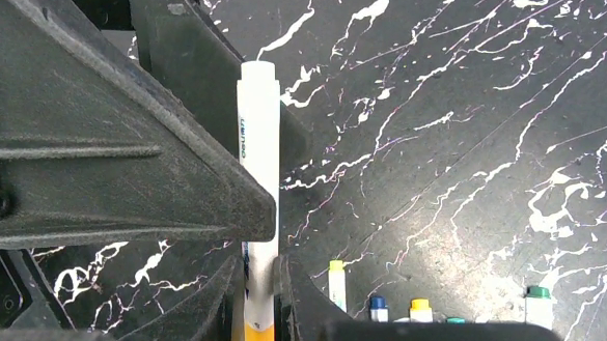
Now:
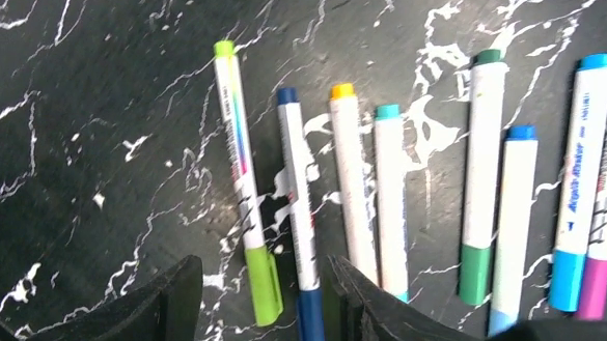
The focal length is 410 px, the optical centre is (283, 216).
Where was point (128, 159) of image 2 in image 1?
hidden
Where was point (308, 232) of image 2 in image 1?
out of view
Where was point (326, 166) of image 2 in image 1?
out of view
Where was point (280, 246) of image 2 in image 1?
out of view
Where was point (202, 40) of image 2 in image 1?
[321, 256]
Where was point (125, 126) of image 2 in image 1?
hidden
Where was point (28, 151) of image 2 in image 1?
hidden
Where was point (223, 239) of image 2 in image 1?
out of view
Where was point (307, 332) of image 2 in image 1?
out of view
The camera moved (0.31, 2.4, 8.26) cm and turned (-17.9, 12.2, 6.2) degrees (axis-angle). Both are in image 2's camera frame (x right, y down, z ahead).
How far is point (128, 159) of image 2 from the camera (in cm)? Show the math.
In image 1: hidden, so can't triangulate
Estimated depth ~ 21.0 cm
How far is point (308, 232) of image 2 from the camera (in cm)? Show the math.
In image 1: out of view, so can't triangulate
Estimated depth ~ 20.2 cm
